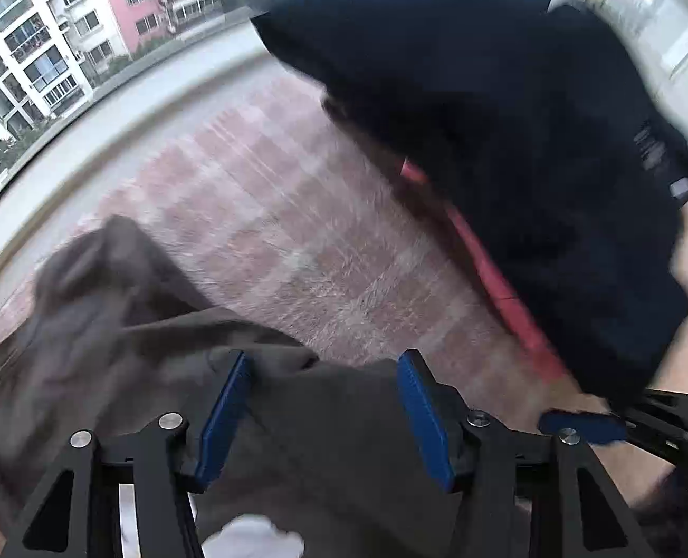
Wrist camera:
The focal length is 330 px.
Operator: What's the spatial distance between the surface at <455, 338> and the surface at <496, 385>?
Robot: 3.8 cm
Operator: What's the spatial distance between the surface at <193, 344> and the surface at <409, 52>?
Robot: 14.8 cm
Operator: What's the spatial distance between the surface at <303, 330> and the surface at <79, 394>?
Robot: 12.2 cm
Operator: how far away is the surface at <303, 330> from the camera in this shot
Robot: 15.4 cm
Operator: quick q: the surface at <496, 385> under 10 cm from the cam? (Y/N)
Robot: N
